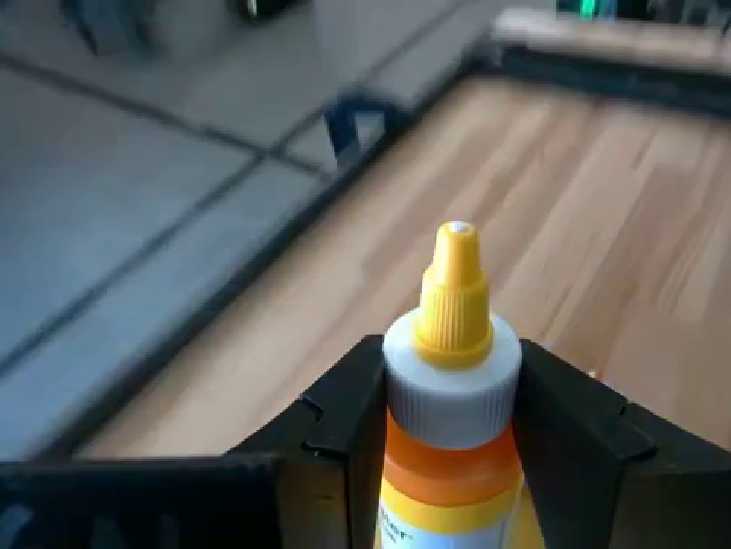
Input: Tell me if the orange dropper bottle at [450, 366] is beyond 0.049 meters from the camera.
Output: Yes.
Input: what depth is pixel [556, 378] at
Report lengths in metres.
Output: 0.08
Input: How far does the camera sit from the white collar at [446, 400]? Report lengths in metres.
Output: 0.08
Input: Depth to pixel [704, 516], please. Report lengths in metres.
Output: 0.04
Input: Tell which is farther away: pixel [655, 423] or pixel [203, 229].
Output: pixel [203, 229]
